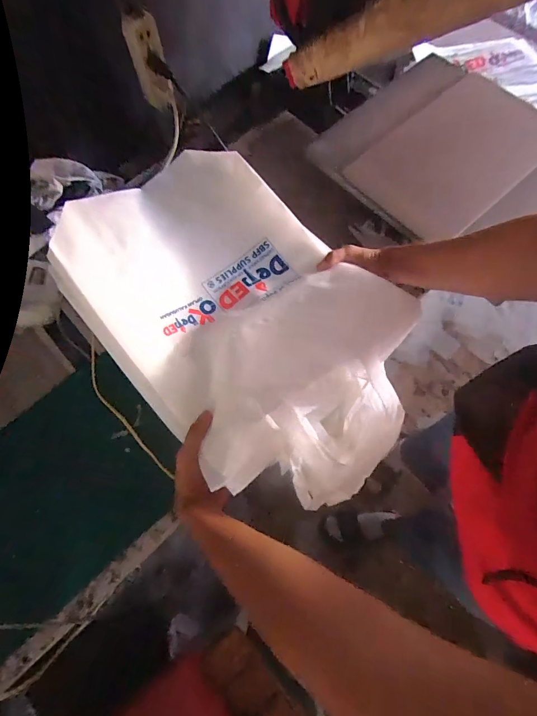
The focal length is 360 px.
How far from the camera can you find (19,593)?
1.648 ft

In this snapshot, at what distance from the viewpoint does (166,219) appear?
1.912 feet

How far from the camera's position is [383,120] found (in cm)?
67.9

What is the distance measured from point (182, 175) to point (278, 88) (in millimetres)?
436

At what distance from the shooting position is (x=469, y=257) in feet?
1.436

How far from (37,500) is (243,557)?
397 mm

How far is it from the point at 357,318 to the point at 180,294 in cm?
26.5

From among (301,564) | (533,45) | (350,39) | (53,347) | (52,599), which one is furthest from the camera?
(533,45)

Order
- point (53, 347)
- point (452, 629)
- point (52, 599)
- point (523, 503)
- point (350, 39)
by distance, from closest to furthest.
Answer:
point (523, 503), point (350, 39), point (52, 599), point (53, 347), point (452, 629)

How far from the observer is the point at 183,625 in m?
1.088

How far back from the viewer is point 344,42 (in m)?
0.465

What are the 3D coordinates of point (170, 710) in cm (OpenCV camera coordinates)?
(-21.6, 77.5, 79.2)

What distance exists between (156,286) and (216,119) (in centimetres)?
54.7

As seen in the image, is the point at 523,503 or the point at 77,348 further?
the point at 77,348

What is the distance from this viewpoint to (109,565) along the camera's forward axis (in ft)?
1.754

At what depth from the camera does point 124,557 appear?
1.770ft

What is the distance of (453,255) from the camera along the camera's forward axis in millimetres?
458

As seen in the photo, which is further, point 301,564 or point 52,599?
point 52,599

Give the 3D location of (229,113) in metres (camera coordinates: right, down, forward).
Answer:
(-0.092, -0.571, 0.841)

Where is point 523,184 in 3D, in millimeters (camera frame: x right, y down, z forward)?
(488, -331, 688)

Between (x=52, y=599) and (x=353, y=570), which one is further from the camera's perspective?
(x=353, y=570)

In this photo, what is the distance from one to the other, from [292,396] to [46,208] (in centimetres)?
64.1

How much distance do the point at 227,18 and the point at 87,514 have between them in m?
1.017
